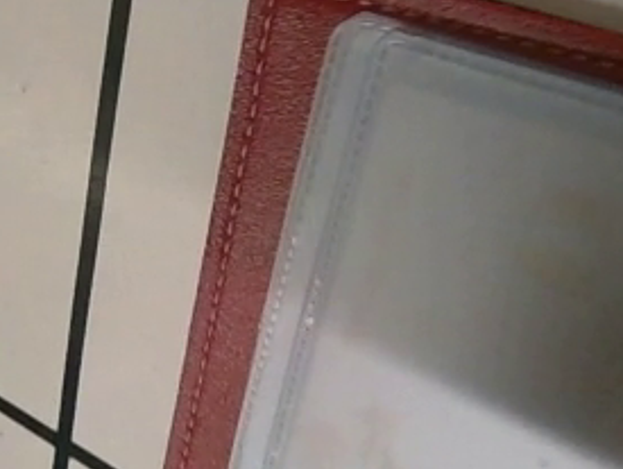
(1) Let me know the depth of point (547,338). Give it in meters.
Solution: Depth: 0.114 m.
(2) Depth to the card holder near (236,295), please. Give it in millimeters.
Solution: 137 mm from the camera.
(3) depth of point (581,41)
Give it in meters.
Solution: Roughly 0.110 m.
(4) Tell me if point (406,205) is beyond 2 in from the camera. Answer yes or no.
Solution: yes
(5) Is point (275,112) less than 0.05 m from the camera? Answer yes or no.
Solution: no
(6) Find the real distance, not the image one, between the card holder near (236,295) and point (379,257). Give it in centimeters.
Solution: Straight line: 2.6 cm.
